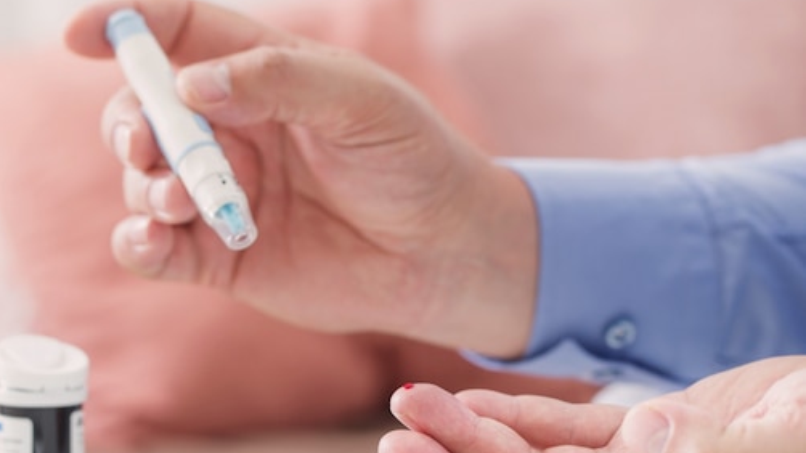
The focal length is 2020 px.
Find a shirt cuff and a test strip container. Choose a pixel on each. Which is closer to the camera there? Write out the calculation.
Shirt cuff: pixel (623, 267), depth ≈ 81.1 cm
Test strip container: pixel (39, 424), depth ≈ 65.2 cm
Compare the depths: 65.2 < 81.1
Closer to the camera: test strip container
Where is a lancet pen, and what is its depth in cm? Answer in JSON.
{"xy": [182, 130], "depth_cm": 68.7}
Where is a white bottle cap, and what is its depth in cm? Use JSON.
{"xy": [37, 373], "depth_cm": 65.1}
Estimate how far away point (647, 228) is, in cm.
81.4
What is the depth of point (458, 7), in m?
1.213
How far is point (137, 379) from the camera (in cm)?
103.6
